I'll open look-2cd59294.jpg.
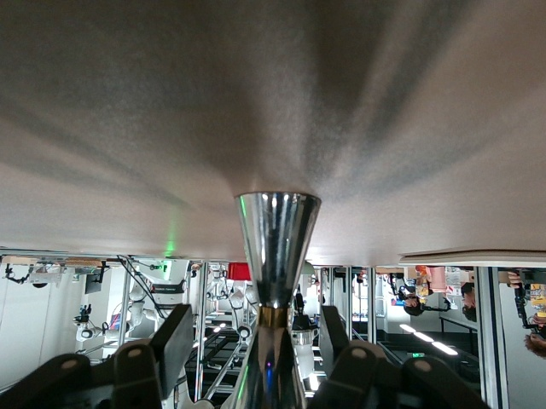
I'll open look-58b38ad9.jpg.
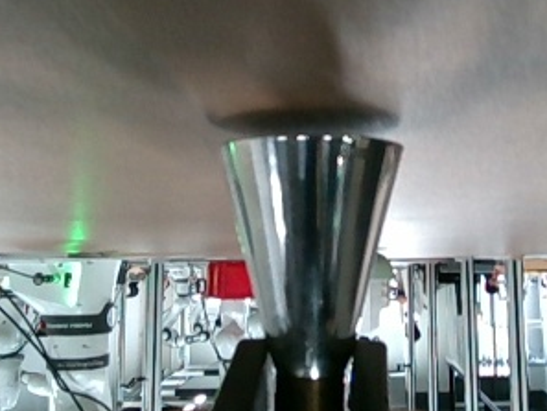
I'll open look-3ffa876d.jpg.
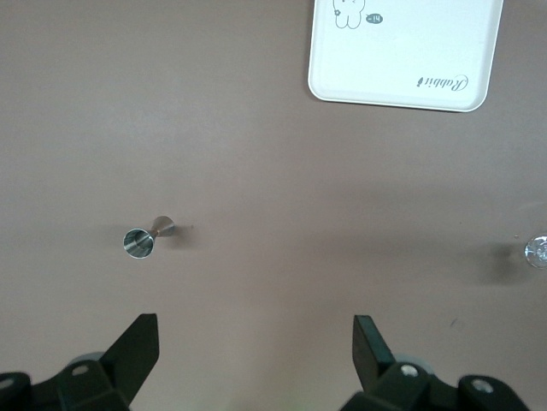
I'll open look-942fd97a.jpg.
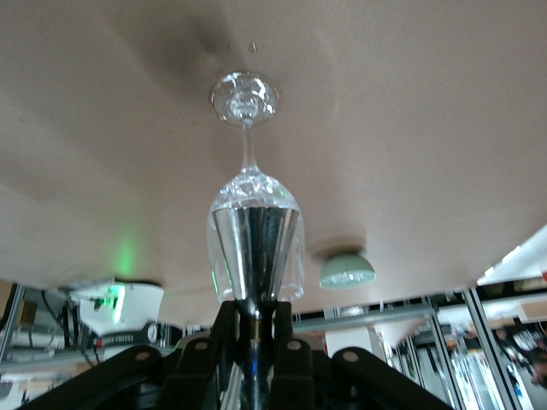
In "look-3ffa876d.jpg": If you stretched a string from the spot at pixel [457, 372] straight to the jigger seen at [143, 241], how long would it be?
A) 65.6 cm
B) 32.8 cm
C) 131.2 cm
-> A)
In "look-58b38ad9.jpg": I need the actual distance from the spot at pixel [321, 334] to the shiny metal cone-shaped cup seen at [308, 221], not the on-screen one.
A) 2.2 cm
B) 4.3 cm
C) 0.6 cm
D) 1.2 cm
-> A)
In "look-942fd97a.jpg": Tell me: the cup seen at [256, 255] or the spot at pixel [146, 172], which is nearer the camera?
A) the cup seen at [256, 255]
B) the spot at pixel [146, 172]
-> A)
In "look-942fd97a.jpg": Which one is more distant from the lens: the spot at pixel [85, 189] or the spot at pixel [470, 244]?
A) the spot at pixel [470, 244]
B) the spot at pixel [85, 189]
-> A)
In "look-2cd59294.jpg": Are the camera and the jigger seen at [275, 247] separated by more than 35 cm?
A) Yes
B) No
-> B)
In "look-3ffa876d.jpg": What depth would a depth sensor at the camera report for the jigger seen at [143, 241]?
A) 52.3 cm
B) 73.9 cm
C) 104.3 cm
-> A)
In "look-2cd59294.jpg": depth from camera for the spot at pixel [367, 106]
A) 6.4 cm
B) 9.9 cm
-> A)
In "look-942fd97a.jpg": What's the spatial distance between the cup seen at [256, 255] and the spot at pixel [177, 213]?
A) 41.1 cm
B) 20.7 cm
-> A)
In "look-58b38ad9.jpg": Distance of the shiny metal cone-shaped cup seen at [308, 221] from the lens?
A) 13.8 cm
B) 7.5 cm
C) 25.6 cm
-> A)
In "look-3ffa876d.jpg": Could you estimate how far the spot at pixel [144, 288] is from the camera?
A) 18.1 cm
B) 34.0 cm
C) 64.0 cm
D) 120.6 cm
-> C)
